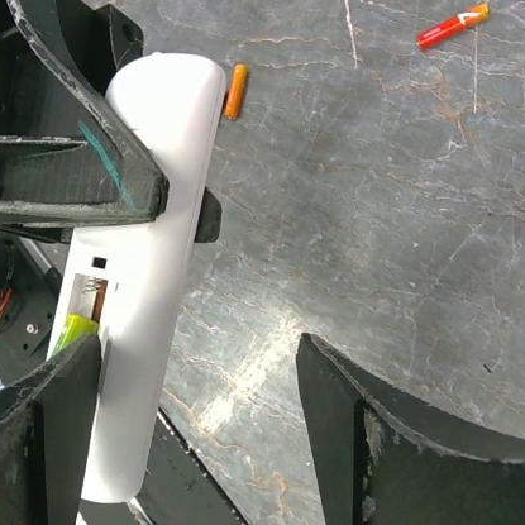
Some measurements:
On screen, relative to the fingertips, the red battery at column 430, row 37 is higher.
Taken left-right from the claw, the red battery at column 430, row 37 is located 15.6 cm right.
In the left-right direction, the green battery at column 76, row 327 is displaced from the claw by 3.7 cm left.
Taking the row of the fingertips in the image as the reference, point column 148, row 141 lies above it.
